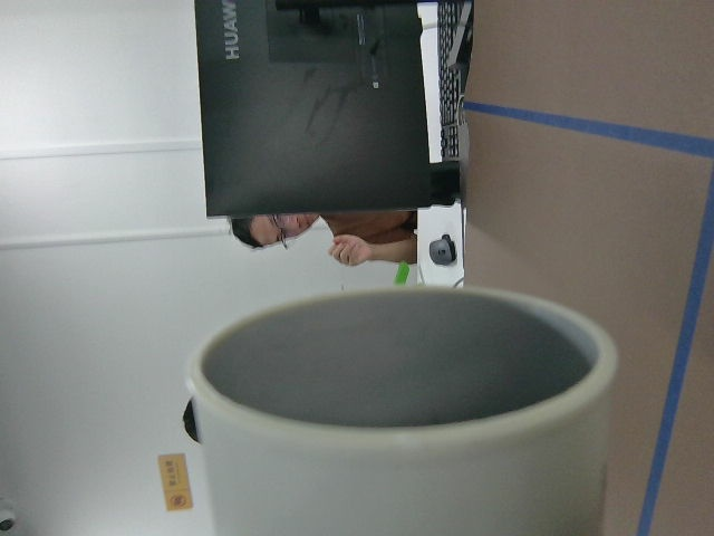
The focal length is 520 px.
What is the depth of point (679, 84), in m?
0.301
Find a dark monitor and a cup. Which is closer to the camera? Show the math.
Dark monitor: at (314, 108), depth ≈ 71.7 cm
Cup: at (399, 412), depth ≈ 14.2 cm
Comparison: 14.2 < 71.7
Answer: cup
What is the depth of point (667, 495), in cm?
33.8
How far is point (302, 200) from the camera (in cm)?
71.0
